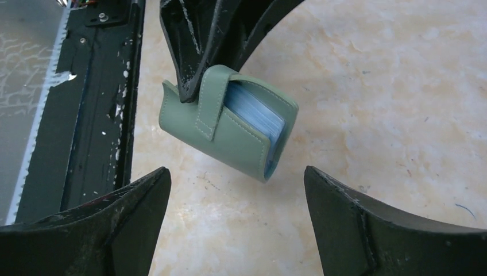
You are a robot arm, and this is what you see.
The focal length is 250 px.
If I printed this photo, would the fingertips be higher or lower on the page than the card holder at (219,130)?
Lower
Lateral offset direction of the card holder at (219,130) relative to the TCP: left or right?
Left
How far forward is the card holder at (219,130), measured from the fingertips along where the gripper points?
About 2.8 cm
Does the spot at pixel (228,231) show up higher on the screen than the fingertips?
No
